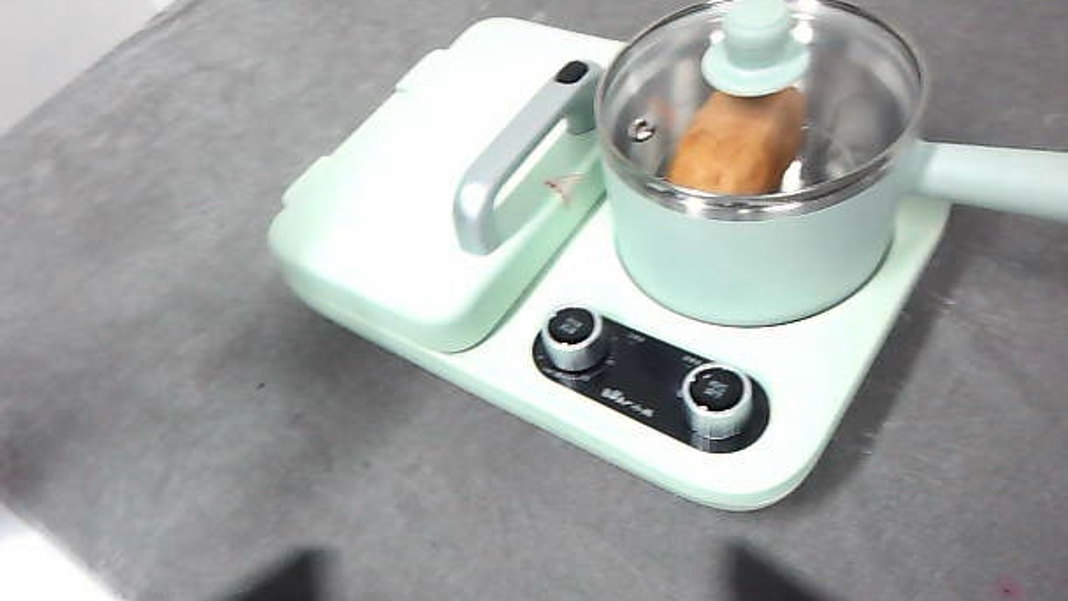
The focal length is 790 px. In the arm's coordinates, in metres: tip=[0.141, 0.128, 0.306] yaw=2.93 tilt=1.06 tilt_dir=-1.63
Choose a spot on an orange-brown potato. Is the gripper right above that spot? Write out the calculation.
Orange-brown potato: pixel (738, 141)
Where the gripper would land: below the image
Offset right in the image ≈ 0.072 m
Offset up in the image ≈ 0.278 m
Image right, in the arm's axes = (cos(yaw), sin(yaw)) = (cos(2.93), sin(2.93)) = (-0.978, 0.210)
Image up, in the arm's axes = (-sin(yaw), cos(yaw)) = (-0.210, -0.978)
Move = offset right · image right + offset up · image up = 0.072 · (-0.978, 0.210) + 0.278 · (-0.210, -0.978) = (-0.129, -0.257) m
Goal = tip + move = (0.141, 0.128) + (-0.129, -0.257) = (0.012, -0.129) m
Length of the move = √((-0.129)² + (-0.257)²) = 0.288 m
Lined up (within 0.02 m)? 0.288 ≥ 0.02, so no
